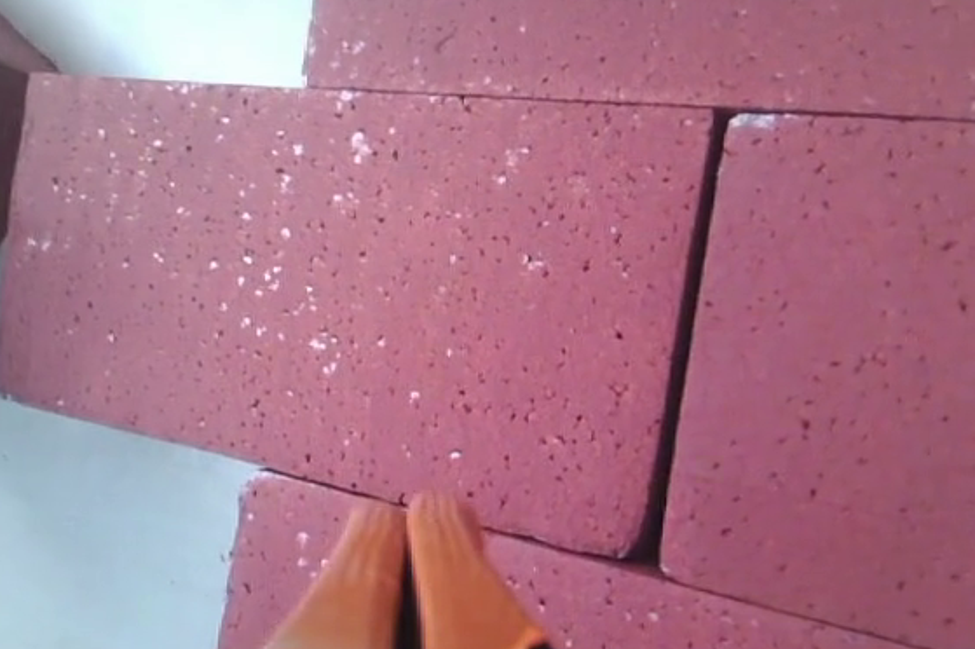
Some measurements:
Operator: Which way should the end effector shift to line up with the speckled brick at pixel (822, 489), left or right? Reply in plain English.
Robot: Looks like right.
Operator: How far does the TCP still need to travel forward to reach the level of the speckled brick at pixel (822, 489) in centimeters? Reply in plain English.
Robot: About 7.6 cm along the axis.
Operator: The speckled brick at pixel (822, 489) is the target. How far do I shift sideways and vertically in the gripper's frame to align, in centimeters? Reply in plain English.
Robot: Shift 9.8 cm right and 3.3 cm down.
